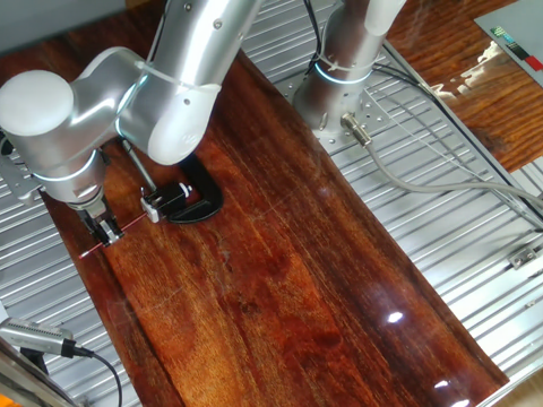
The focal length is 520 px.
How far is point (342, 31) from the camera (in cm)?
98.0
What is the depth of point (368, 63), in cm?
104.2
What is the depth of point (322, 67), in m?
1.074
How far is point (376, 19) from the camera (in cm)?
91.9
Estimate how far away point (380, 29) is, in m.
0.961
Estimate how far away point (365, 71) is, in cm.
106.5
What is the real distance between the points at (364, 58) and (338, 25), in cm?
8.8
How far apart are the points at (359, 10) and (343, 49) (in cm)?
9.7
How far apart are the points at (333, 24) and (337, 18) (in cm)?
1.8
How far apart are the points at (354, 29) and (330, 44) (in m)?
0.066
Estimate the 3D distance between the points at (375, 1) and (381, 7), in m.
0.017
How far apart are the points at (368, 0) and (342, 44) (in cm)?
12.1
